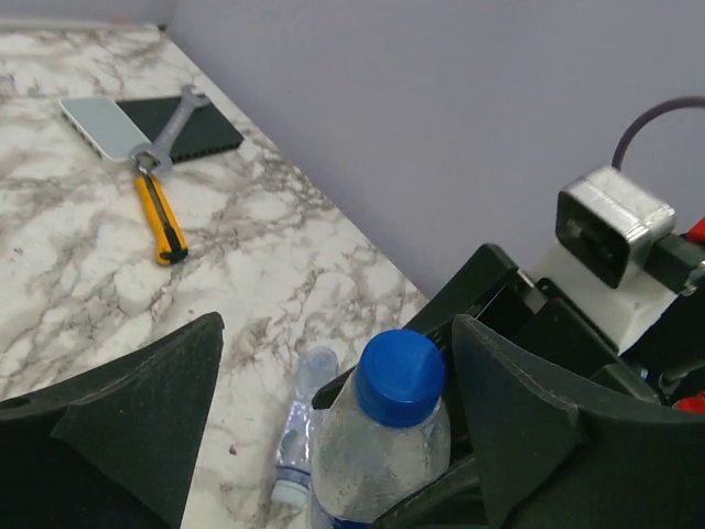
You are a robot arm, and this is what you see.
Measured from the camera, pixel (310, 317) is 23 inches away.
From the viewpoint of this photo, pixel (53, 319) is 15 inches away.
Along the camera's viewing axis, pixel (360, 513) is 7 inches out.
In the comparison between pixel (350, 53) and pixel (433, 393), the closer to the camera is pixel (433, 393).
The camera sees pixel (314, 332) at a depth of 23 inches.
